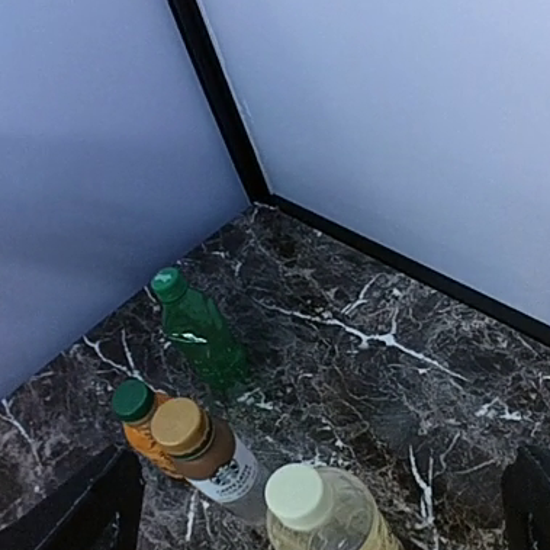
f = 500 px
what correction lines the end effector up with the cream-white cap @ x=299, y=498? horizontal and vertical
Measure in cm. Digits only. Positive means left and up.
+1, -12

Does the golden-brown cap @ x=180, y=423 appear on the left or right relative to the tool tip?
left

lateral offset of the orange bottle @ x=135, y=404 from the gripper fingers in cm? Digits only. Positive means left.
+16

is the short brown bottle @ x=215, y=462 more right than the gripper fingers
No.

How far away along the pointing direction is the golden-brown cap @ x=180, y=423 from the gripper fingertips in cm? Digits only.
16

